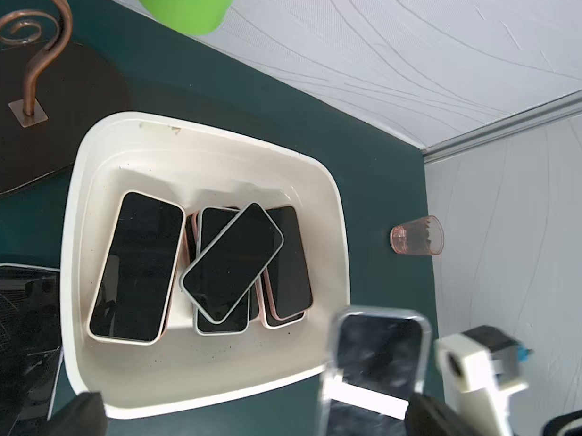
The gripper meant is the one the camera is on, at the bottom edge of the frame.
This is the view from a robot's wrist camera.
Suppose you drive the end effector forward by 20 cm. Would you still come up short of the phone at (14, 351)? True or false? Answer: False
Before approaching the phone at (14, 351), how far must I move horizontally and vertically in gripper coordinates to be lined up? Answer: 22.7 cm to the left / 14.0 cm down
